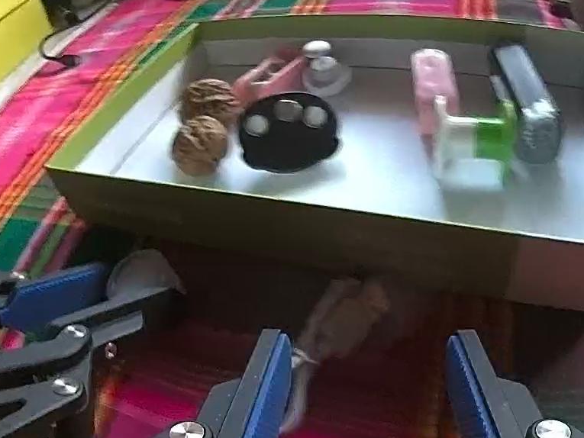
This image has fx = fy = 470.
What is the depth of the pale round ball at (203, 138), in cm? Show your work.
True size ≈ 2.8 cm
Edges: (181, 170), (217, 120)
Apparent size = √((217 - 181)² + (170 - 120)²) = 62 px
Depth = focal length · true size / apparent size = 470 · 2.8 / 62 = 21.2 cm
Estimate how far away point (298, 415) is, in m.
0.134
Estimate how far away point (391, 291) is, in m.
0.162
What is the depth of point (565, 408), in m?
0.128
